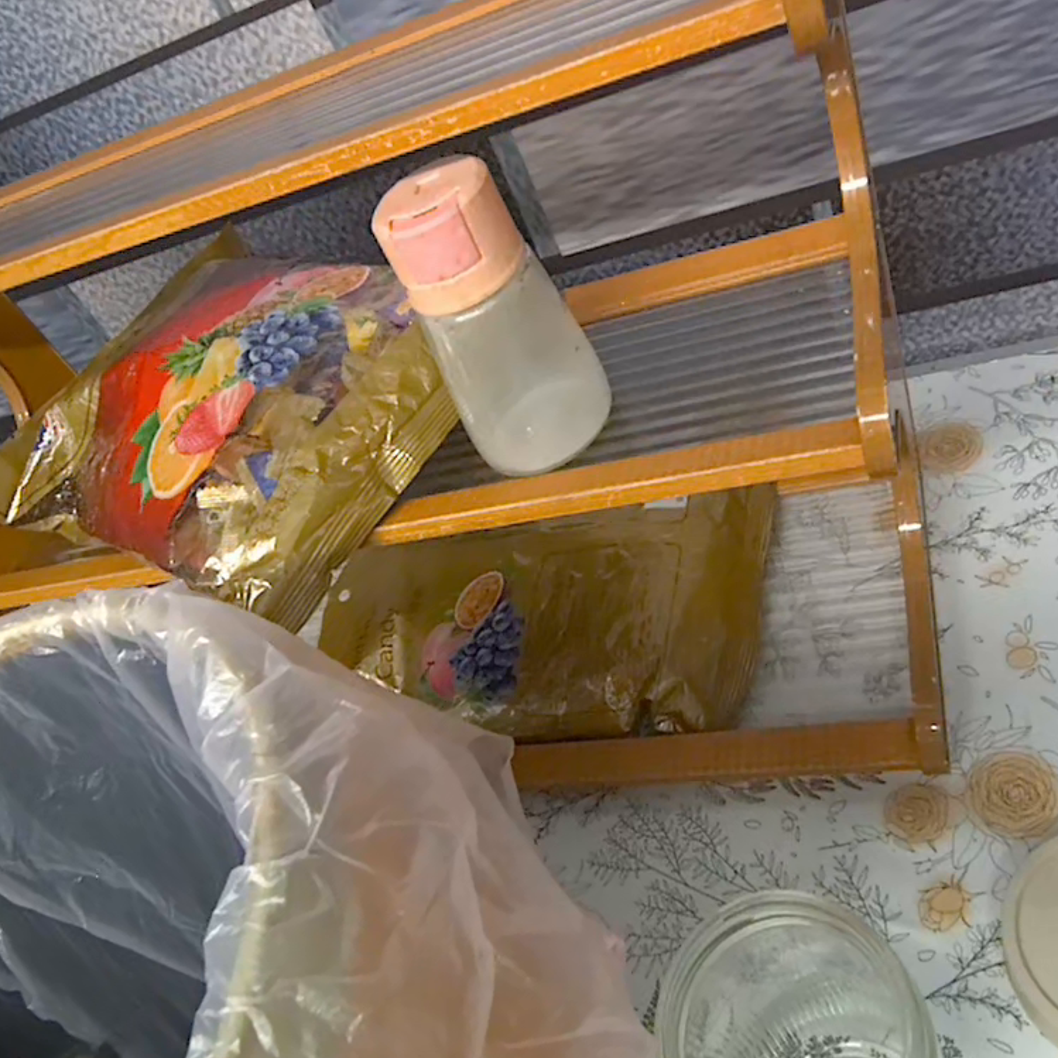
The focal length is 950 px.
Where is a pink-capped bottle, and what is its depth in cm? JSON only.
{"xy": [521, 372], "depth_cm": 38.1}
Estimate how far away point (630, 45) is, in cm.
29.6
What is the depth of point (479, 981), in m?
0.189
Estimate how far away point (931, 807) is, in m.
0.419
